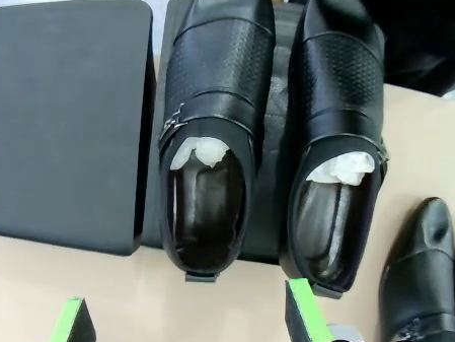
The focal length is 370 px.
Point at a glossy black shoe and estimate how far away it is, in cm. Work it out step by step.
Location: (219, 67)
Edge pixels: (165, 114), (263, 126)
Span in the image = √((263 - 165)² + (126 - 114)²) = 99 px
Actual span ≈ 7.5 cm
Distance from the camera = focal length × actual span / span in the image = 370 × 7.5 / 99 = 28.0 cm
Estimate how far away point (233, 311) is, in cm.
41.2
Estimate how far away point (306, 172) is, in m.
0.245
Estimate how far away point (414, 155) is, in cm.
40.1
